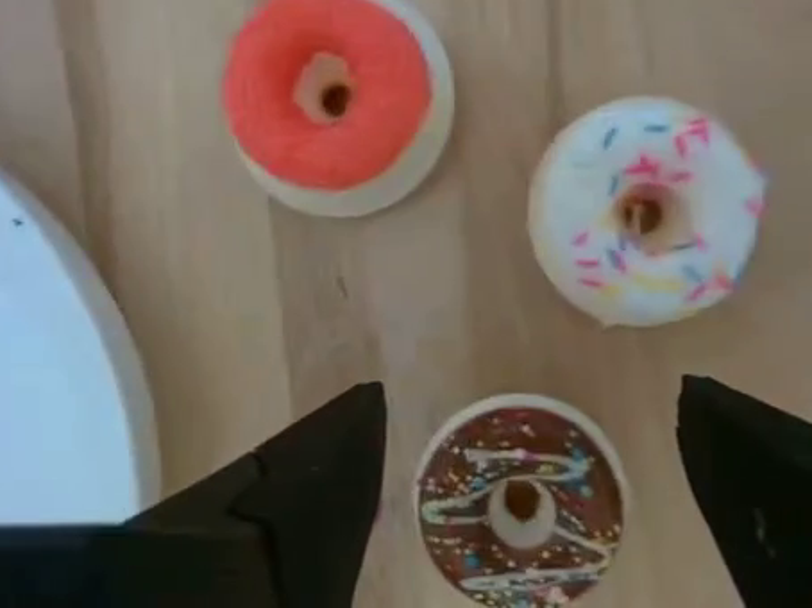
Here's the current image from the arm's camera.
(1) If the image were spun half a turn in its own plane, would the tiny brown donut at 523,489 lie to the right or left of the tiny red-orange donut at 315,20?
Solution: left
(2) If the tiny red-orange donut at 315,20 were nudged slightly to the right from the camera's view, would the tiny red-orange donut at 315,20 and the tiny brown donut at 523,489 end up further apart or closer together?
Solution: closer together
